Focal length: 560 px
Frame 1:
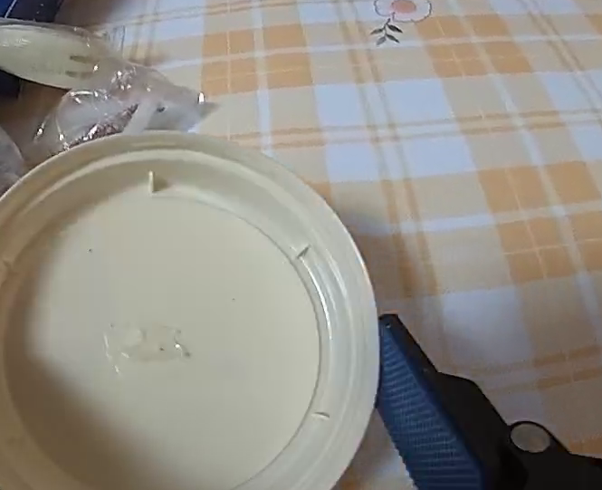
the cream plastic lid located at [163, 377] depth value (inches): 4.4
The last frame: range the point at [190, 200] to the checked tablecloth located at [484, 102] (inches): 6.0
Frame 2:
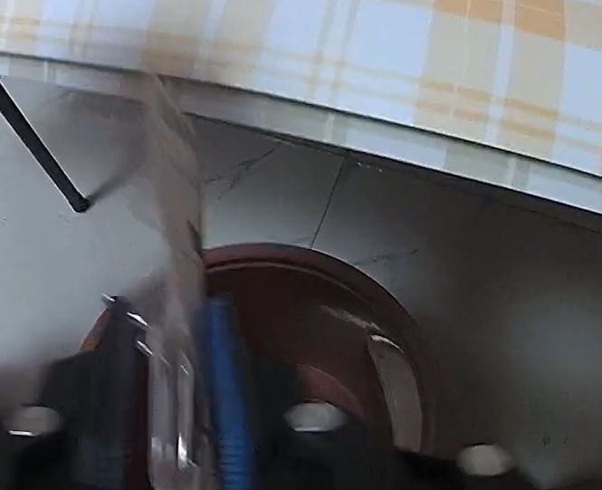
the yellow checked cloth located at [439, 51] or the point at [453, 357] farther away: point at [453, 357]
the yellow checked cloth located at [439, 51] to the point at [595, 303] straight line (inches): 22.7
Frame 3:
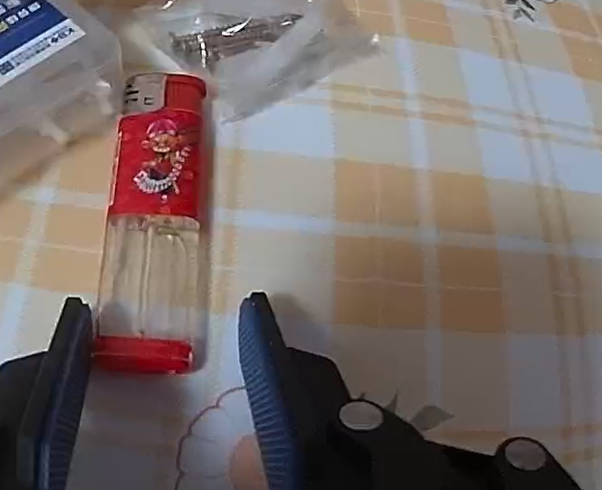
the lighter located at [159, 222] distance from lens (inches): 5.3
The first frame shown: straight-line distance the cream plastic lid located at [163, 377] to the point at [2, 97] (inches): 7.5
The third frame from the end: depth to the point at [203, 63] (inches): 9.7
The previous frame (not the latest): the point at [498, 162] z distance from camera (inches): 7.0
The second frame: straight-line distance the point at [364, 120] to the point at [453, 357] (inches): 19.6
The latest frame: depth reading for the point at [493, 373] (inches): 5.5
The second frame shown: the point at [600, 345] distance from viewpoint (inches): 24.0
